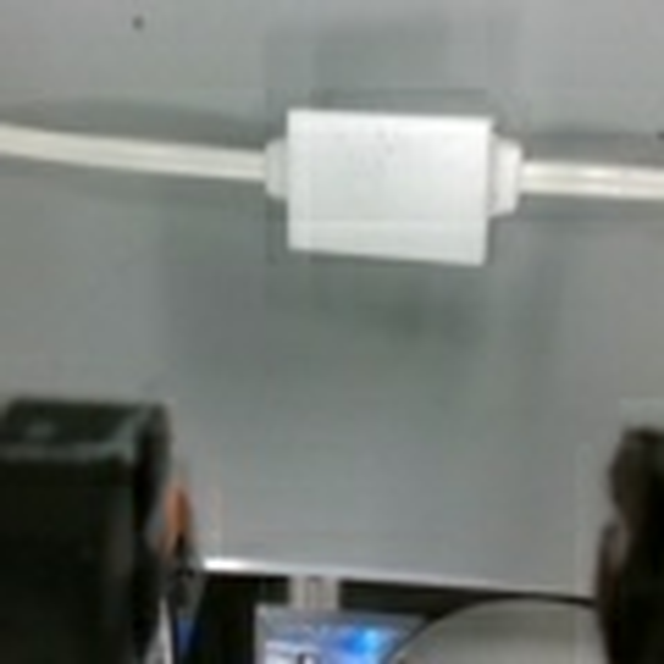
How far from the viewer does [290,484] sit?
0.24 m

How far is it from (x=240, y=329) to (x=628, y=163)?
10.4 cm

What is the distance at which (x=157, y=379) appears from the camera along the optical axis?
0.746 feet

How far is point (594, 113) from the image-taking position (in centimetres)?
19.5

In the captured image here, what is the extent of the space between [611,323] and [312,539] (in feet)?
0.34

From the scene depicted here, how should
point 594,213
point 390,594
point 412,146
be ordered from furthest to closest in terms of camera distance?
point 390,594 → point 594,213 → point 412,146

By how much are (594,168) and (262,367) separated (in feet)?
0.32

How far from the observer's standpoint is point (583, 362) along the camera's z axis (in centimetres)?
21.8

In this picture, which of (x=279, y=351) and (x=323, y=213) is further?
(x=279, y=351)

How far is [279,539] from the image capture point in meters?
0.24

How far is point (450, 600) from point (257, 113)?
0.834 ft

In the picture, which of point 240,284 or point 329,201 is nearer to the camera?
point 329,201

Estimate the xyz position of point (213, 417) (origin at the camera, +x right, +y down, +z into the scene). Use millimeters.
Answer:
(-40, 16, 231)

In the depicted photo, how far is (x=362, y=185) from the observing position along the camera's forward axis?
180 millimetres

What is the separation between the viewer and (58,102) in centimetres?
20.1

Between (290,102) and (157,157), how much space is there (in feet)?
0.11

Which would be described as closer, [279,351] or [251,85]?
[251,85]

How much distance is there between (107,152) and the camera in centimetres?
19.4

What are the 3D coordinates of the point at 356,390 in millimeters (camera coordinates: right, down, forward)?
(-1, 9, 225)

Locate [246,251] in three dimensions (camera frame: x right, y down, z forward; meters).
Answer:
(-0.029, -0.027, 0.212)

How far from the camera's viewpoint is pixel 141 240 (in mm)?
212

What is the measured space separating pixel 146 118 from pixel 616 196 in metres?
0.11

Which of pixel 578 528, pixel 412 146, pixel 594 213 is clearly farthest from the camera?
pixel 578 528
